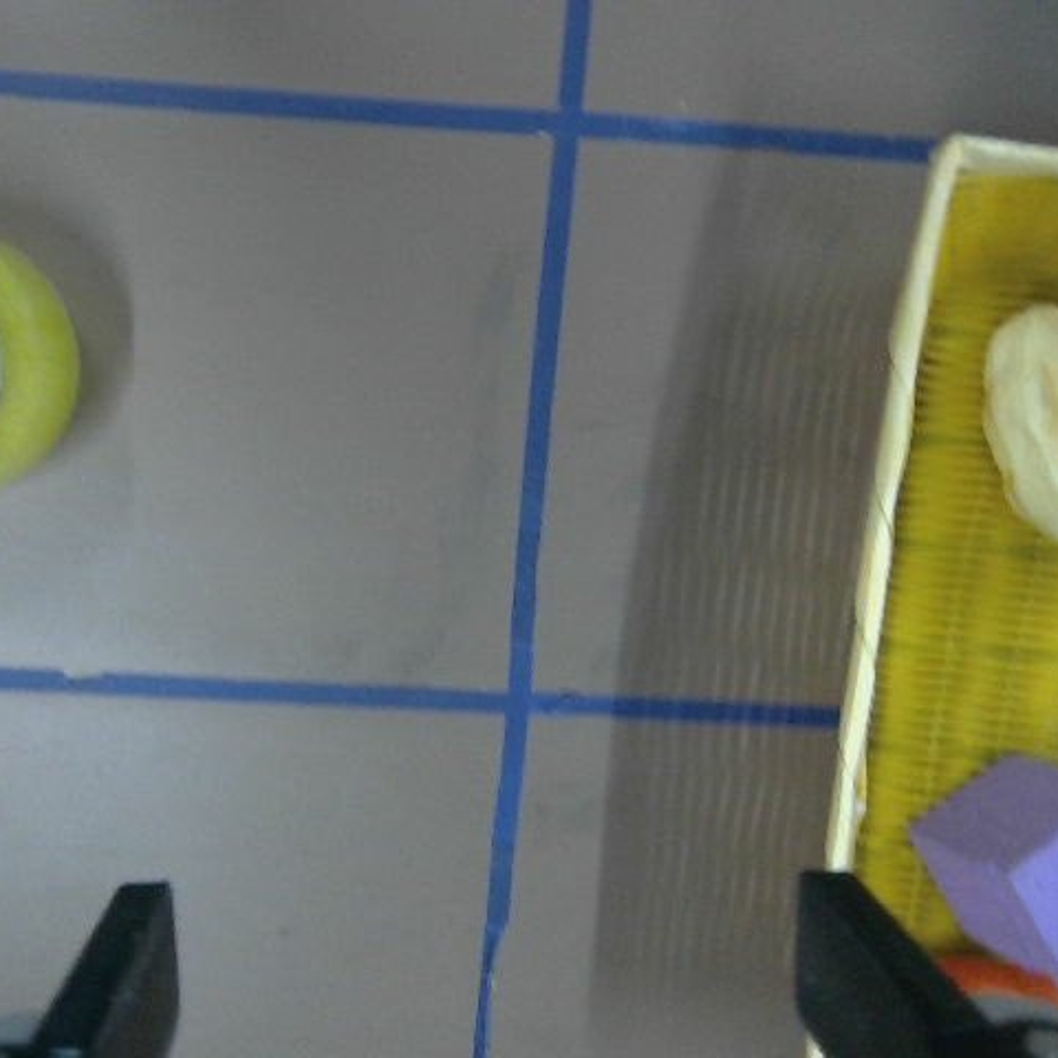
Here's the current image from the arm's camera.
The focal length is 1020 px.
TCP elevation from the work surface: 0.267 metres
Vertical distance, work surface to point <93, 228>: 0.000 metres
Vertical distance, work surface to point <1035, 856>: 0.072 metres
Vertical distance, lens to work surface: 0.417 metres
